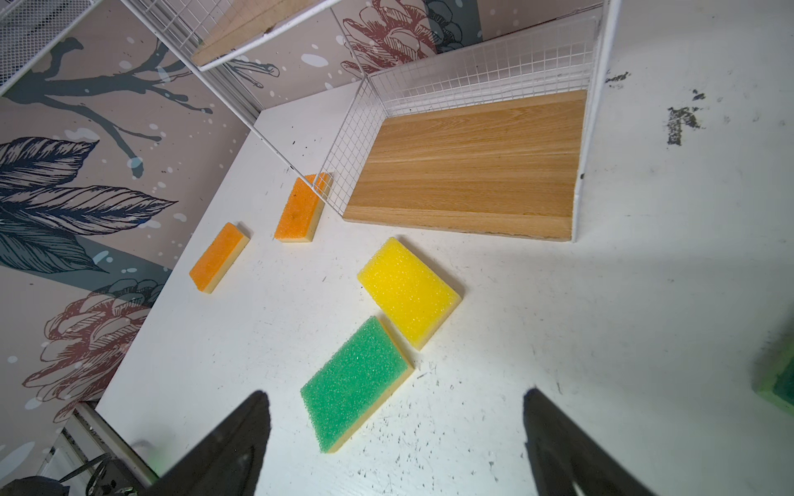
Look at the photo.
Is the green sponge @ (x=368, y=369) narrower than 5 centimeters or not?
[A] No
[B] Yes
Answer:
A
Would the gripper, opening to 9 centimeters, be too small for the yellow sponge @ (x=417, y=300)?
[A] Yes
[B] No
Answer:
B
